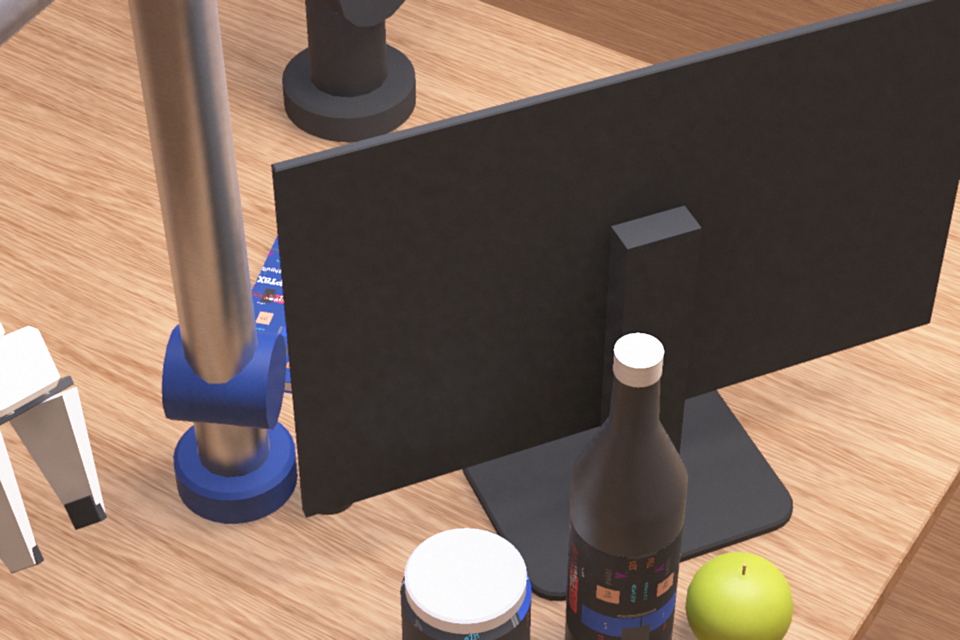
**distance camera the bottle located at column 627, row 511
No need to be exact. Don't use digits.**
one hundred thirty-three centimetres

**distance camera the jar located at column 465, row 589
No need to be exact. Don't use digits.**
one hundred thirty-eight centimetres

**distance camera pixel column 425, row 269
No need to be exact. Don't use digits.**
one hundred thirty-five centimetres

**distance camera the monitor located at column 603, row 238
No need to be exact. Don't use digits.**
one hundred forty centimetres

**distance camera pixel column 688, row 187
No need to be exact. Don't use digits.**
one hundred forty centimetres

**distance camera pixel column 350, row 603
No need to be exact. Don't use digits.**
one hundred fifty-two centimetres

